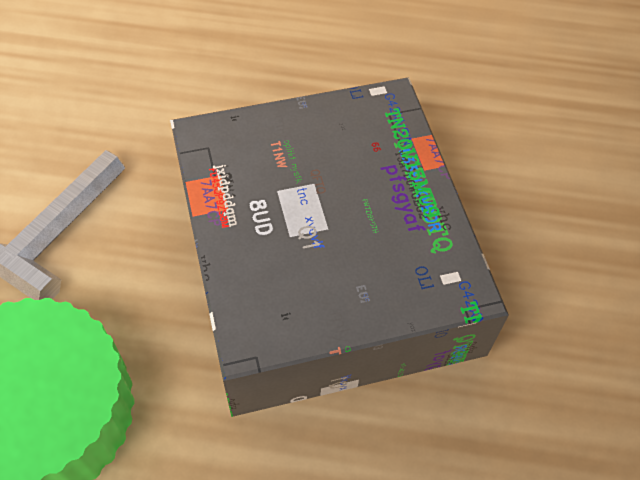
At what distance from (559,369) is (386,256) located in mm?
62

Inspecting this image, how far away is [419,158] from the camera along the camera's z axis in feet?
0.74

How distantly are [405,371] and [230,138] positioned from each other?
0.275 feet

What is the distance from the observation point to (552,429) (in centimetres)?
21.4

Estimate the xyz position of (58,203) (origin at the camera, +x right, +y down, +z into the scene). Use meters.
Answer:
(-0.080, -0.011, 0.239)

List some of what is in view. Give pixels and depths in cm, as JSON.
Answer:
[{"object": "hex key", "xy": [51, 227], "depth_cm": 23.6}]

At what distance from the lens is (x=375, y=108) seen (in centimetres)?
23.5

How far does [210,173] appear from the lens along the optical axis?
0.726ft

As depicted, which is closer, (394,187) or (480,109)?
(394,187)

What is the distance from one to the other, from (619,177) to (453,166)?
55mm

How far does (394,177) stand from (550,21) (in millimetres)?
120

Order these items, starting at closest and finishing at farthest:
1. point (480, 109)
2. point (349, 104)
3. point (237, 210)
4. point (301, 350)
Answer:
point (301, 350) → point (237, 210) → point (349, 104) → point (480, 109)

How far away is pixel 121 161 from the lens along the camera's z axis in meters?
0.25

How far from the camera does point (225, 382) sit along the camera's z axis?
0.19 m

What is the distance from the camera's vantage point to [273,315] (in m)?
0.20

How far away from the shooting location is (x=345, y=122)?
0.761 ft

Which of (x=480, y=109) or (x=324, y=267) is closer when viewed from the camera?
(x=324, y=267)

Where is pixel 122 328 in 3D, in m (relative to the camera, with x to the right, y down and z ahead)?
(-0.057, 0.026, 0.227)
